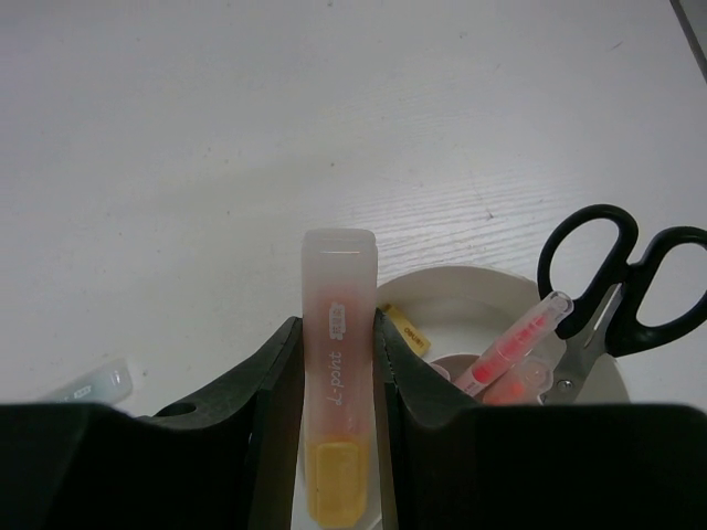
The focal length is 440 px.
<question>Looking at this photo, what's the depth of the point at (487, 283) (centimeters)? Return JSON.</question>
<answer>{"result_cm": 21.5}</answer>
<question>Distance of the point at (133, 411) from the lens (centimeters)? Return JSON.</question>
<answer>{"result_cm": 30.1}</answer>
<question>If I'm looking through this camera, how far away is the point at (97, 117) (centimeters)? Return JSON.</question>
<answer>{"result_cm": 36.8}</answer>
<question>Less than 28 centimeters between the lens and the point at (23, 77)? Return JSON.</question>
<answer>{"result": false}</answer>
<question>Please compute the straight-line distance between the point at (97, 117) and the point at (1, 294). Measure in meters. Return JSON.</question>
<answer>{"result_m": 0.162}</answer>
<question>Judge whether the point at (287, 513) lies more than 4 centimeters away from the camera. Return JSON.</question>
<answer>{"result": true}</answer>
